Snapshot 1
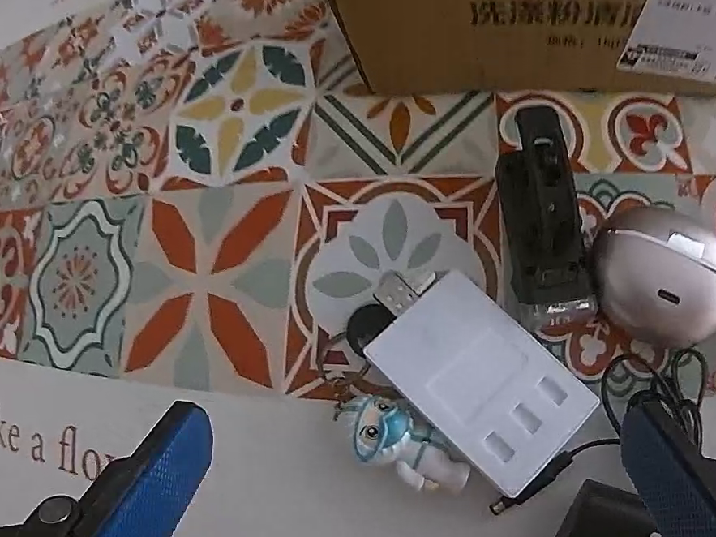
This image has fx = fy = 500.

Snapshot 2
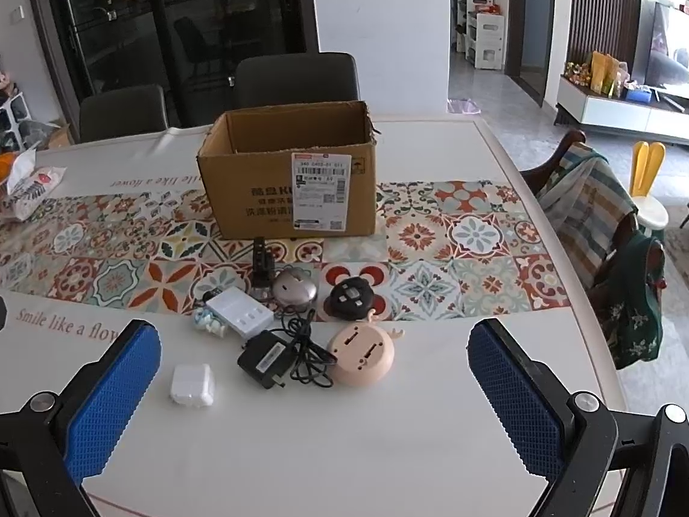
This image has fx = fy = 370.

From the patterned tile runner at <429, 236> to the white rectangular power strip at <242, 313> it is 28.5 centimeters.
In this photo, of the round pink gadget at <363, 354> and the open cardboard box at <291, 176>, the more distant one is the open cardboard box.
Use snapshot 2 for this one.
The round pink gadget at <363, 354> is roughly 6.2 centimeters across.
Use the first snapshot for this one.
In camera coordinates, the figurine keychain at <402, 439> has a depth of 16.2 centimeters.
